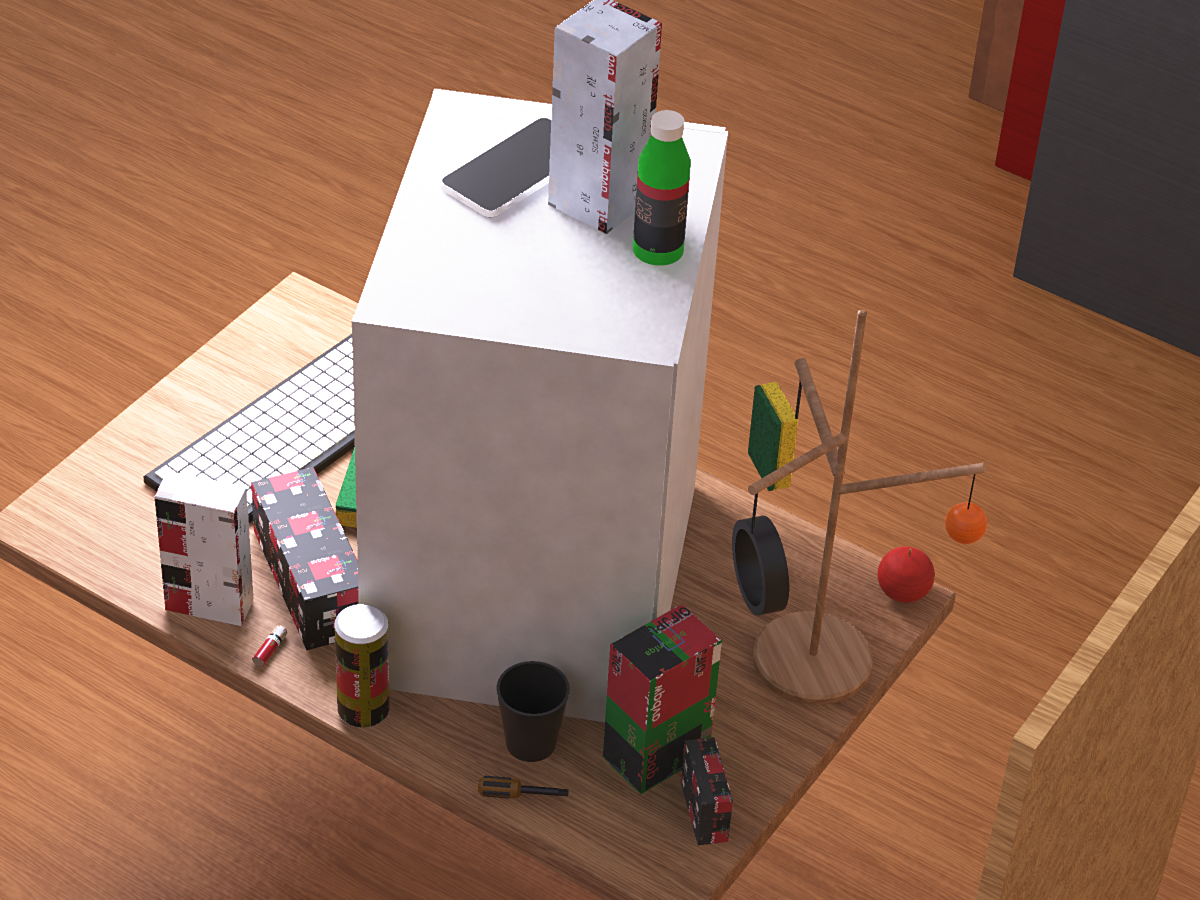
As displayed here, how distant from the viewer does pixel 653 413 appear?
2.478 m

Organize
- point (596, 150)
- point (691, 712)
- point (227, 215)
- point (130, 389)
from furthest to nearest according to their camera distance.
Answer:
point (227, 215) → point (130, 389) → point (691, 712) → point (596, 150)

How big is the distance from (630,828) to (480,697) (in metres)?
0.220

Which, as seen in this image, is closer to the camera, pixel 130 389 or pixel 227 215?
pixel 130 389

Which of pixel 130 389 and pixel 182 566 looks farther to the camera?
pixel 130 389

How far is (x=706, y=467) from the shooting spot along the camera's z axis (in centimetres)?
400.0

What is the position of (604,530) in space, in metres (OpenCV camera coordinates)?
(0.004, 0.077, 2.591)

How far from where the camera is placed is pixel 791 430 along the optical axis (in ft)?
9.066

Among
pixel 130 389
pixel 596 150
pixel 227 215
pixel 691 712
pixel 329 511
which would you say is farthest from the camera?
pixel 227 215

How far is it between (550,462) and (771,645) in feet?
1.399

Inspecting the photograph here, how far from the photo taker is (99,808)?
3488 millimetres

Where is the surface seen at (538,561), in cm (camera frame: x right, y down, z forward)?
(-6.0, 10.8, 263.4)

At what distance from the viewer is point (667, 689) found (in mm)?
2624

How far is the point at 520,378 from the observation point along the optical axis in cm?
247.6

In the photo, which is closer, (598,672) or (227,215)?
(598,672)

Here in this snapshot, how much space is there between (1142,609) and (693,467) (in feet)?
2.497

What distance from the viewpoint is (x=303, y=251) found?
432.2 centimetres

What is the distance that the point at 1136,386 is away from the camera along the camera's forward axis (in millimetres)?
4173

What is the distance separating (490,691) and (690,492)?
34.5cm

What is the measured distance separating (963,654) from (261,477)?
1.182 metres

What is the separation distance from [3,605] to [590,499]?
143.6 centimetres

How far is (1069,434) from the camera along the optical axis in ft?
13.407

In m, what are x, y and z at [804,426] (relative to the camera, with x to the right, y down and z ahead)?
(0.307, -0.035, 4.074)
